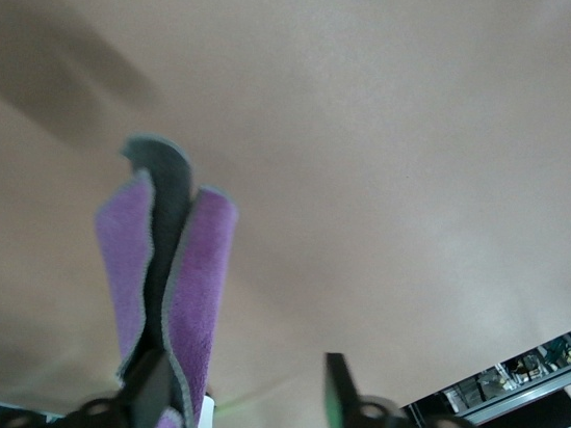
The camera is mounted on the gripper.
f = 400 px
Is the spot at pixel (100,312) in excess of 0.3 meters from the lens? yep
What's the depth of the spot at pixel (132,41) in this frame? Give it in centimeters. 38.0 centimeters
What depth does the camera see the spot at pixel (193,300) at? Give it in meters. 0.267 meters
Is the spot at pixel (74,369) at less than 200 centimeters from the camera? yep
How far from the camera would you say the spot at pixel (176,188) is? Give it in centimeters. 30.4 centimeters
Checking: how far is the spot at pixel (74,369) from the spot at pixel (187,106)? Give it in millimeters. 555 millimeters
